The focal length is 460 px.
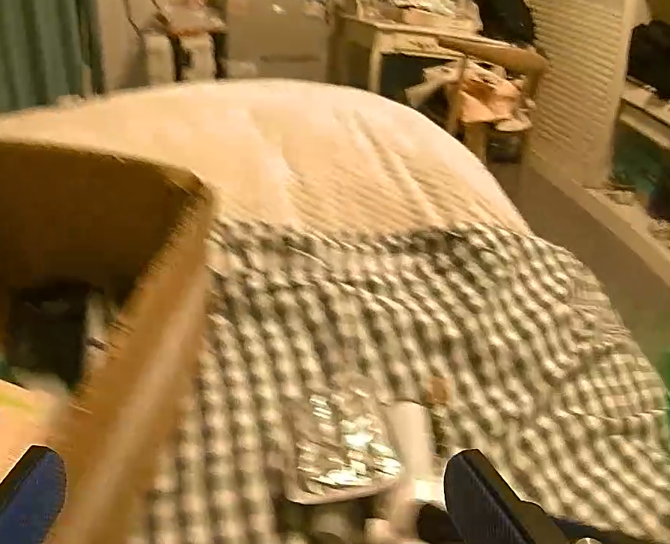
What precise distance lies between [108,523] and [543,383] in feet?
1.068

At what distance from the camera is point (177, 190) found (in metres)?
0.241

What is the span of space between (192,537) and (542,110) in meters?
2.654

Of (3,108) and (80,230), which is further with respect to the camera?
(3,108)

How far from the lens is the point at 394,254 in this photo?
0.442 m

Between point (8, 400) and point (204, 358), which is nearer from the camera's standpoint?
point (8, 400)

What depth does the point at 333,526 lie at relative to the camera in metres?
0.227

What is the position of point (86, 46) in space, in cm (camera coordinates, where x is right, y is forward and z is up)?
(-110.9, 176.1, 111.5)

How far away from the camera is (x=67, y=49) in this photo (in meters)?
1.734

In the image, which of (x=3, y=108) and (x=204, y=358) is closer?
(x=204, y=358)

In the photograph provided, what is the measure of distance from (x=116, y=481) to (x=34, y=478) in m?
0.104

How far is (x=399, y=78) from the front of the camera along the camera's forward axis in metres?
1.933

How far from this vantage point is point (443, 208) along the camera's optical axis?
1.568ft

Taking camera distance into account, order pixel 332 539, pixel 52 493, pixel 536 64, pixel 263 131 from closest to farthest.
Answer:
pixel 52 493 < pixel 332 539 < pixel 263 131 < pixel 536 64

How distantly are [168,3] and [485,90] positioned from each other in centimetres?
140.6

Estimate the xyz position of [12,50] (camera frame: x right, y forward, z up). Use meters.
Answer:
(-1.451, 1.606, 1.121)

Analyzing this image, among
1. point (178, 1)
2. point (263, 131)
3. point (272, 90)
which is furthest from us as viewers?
point (178, 1)

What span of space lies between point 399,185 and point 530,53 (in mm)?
1398

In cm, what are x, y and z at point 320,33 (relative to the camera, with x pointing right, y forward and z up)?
(-2.6, 177.6, 101.6)

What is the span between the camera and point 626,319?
1.476 meters

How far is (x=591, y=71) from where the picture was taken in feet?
6.343

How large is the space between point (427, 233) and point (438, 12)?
2008 mm

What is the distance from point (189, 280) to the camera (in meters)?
0.222
